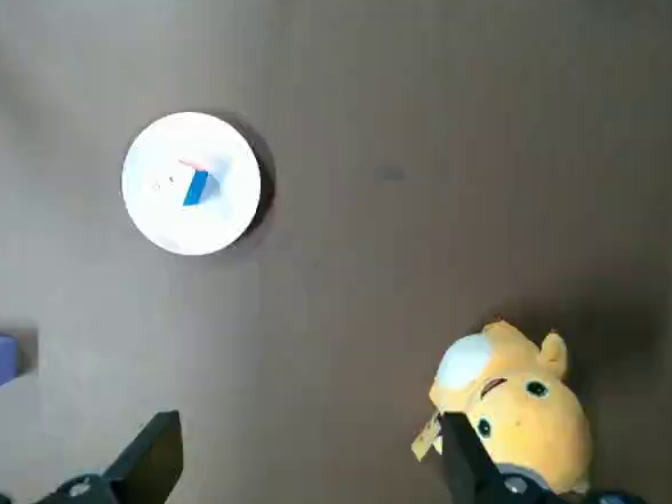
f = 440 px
**Question:** How far off is pixel x=482, y=248 from whoever took this picture?
**Answer:** 59.0 cm

**Question:** How far is pixel x=514, y=369 from me, looking through this camera?
**Answer:** 44.6 cm

**Question:** How far is it from pixel x=508, y=159 over to pixel x=97, y=364?
**Answer:** 63.4 cm

**Question:** Let me know the depth of pixel x=562, y=485.
**Answer:** 38.2 cm

